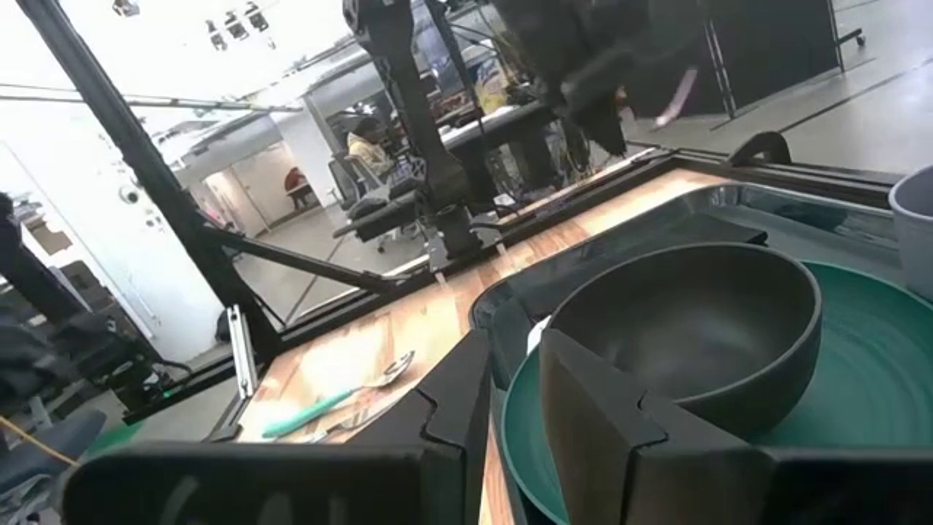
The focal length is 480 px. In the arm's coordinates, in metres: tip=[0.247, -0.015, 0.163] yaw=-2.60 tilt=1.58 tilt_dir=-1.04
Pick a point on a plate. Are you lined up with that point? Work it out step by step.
Plate: pixel (860, 423)
Going straight down, the gripper lands: below the picture
Error right in the picture ≈ 0.139 m
Error up in the picture ≈ 0.104 m
Picture right, in the arm's axes = (cos(yaw), sin(yaw)) = (cos(-2.60), sin(-2.60)) = (-0.857, -0.516)
Picture up, in the arm's axes = (-sin(yaw), cos(yaw)) = (0.516, -0.857)
Move = error right · picture right + error up · picture up = 0.139 · (-0.857, -0.516) + 0.104 · (0.516, -0.857) = (-0.065, -0.161) m
New position = tip + move = (0.247, -0.015) + (-0.065, -0.161) = (0.182, -0.176) m
Length of the move = √((-0.065)² + (-0.161)²) = 0.174 m
Lined up (within 0.02 m)? 0.174 ≥ 0.02, so no
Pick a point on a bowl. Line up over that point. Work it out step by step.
Bowl: pixel (685, 328)
Going straight down, the gripper lands: below the picture
Error right in the picture ≈ 0.093 m
Error up in the picture ≈ 0.195 m
Picture right, in the arm's axes = (cos(yaw), sin(yaw)) = (cos(-2.60), sin(-2.60)) = (-0.857, -0.516)
Picture up, in the arm's axes = (-sin(yaw), cos(yaw)) = (0.516, -0.857)
Move = error right · picture right + error up · picture up = 0.093 · (-0.857, -0.516) + 0.195 · (0.516, -0.857) = (0.021, -0.215) m
New position = tip + move = (0.247, -0.015) + (0.021, -0.215) = (0.268, -0.230) m
Length of the move = √(0.021² + (-0.215)²) = 0.216 m
Lined up already (within 0.02 m)? 0.216 ≥ 0.02, so no
